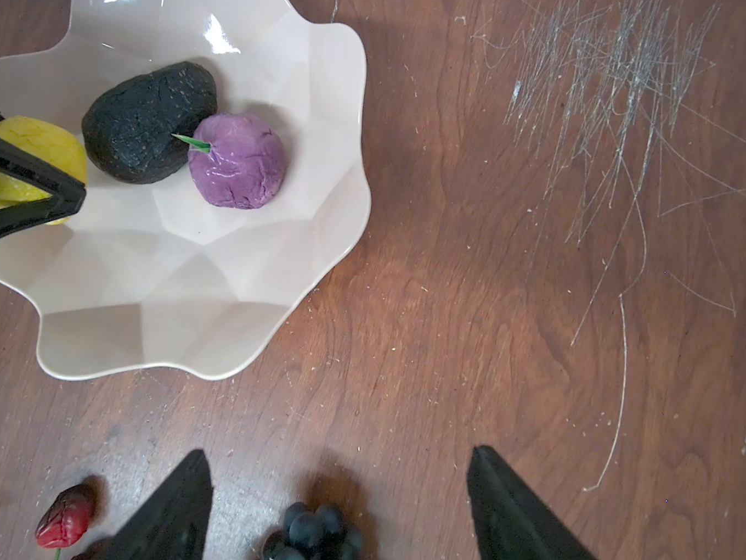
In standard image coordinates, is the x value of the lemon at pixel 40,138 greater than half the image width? No.
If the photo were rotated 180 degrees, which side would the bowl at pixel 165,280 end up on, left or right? Right.
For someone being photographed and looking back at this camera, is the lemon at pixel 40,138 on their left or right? Right.
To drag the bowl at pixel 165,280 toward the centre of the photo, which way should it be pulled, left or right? Right.
